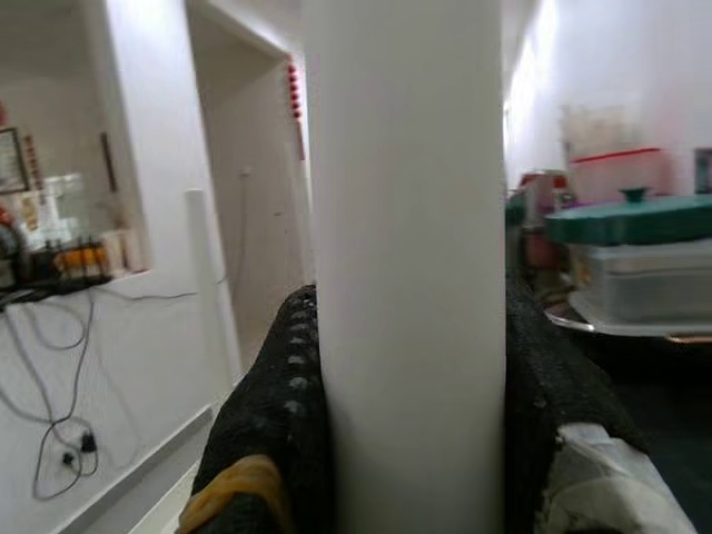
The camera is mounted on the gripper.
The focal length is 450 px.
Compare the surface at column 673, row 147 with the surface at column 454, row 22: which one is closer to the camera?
The surface at column 454, row 22.
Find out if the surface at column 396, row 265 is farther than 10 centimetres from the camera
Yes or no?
No.
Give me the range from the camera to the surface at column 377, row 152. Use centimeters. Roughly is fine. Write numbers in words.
Six centimetres.
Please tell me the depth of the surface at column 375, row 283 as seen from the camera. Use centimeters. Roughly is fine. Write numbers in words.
Six centimetres.
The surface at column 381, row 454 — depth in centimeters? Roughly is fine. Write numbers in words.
Six centimetres.
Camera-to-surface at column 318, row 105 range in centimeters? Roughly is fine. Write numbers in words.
Six centimetres.
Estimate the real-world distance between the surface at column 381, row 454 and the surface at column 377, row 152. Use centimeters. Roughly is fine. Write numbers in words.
Four centimetres.
